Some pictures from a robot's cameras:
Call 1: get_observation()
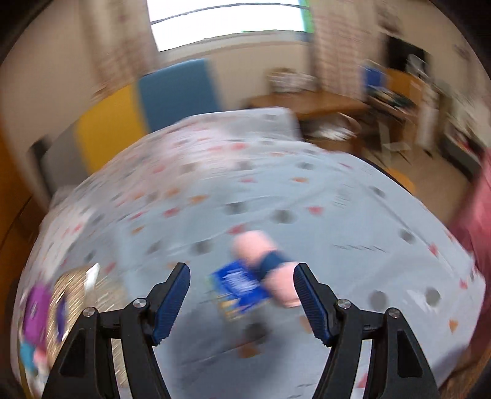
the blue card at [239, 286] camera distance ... 9 in.
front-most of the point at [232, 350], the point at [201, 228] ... The point at [232, 350].
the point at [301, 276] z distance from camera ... 4 in.
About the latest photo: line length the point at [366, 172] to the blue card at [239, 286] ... 15 in.
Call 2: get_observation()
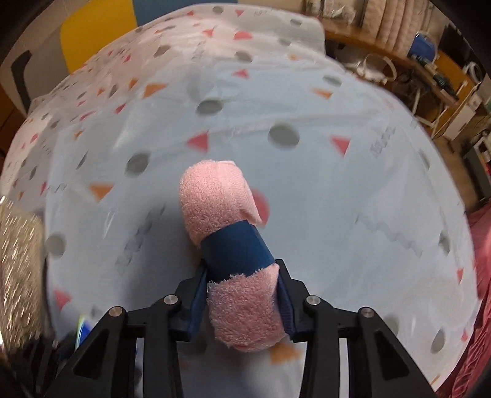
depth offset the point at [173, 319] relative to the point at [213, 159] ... -4 in.
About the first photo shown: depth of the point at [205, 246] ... 12 in.
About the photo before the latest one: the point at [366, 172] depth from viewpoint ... 14 in.
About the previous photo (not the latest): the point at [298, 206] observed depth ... 13 in.
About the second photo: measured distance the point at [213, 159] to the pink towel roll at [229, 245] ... 4 in.
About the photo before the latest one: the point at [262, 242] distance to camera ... 10 in.
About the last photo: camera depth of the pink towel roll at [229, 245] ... 4 in.
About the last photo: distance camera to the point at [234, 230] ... 4 in.
